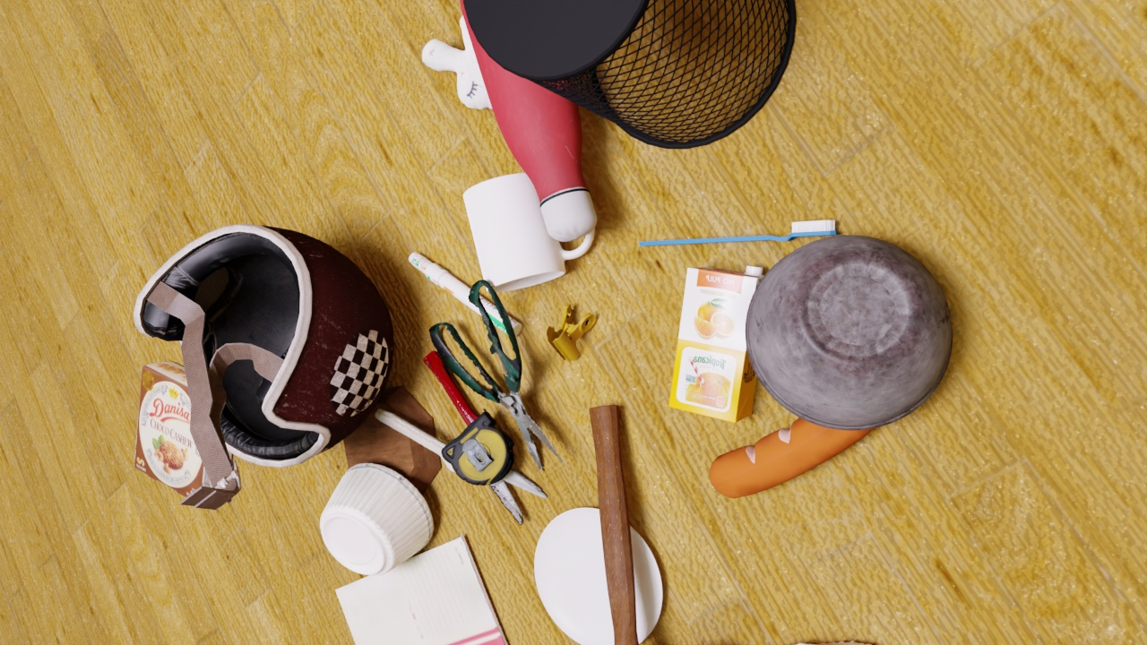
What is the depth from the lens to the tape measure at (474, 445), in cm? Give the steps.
Edge pixels: (458, 476), (506, 434)
True size parallel to the image plane ~ 6.1 cm
Size in the image = sqrt((506 - 458)**2 + (476 - 434)**2) = 64 px
Focal length ~ 820 px
Depth = focal length * true size / size in the image = 820 * 6.1 / 64 = 78.2 cm
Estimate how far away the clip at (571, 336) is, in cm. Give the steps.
Edge pixels: (589, 312), (565, 360)
True size parallel to the image plane ~ 4.8 cm
Size in the image = sqrt((589 - 565)**2 + (360 - 312)**2) = 54 px
Depth = focal length * true size / size in the image = 820 * 4.8 / 54 = 72.9 cm
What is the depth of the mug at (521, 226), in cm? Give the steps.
Edge pixels: (468, 222), (595, 222)
True size parallel to the image plane ~ 11.4 cm
Size in the image = 595 - 468 = 127 px
Depth = focal length * true size / size in the image = 820 * 11.4 / 127 = 73.6 cm
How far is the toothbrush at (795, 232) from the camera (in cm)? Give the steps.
Edge pixels: (639, 245), (835, 221)
True size parallel to the image plane ~ 16.0 cm
Size in the image = sqrt((835 - 639)**2 + (245 - 221)**2) = 197 px
Depth = focal length * true size / size in the image = 820 * 16.0 / 197 = 66.6 cm
